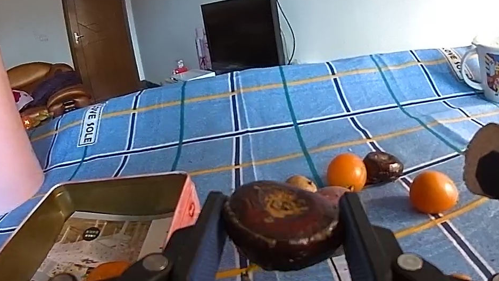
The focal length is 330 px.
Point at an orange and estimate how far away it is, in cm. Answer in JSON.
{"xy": [106, 269], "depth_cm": 16.7}
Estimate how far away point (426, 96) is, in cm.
46.6
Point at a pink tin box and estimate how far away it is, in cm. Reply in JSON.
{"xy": [122, 196], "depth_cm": 26.9}
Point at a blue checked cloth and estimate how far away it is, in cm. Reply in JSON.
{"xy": [292, 106], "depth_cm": 46.0}
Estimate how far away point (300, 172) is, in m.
0.327
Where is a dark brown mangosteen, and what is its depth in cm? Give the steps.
Pixel: (281, 223)
Opposite edges: (226, 225), (339, 225)
Span in pixels = 339 - 226 = 113 px
Actual span ≈ 3.7 cm
Depth = focal length * actual span / span in pixels = 330 * 3.7 / 113 = 10.8 cm
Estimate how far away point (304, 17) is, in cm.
173.4
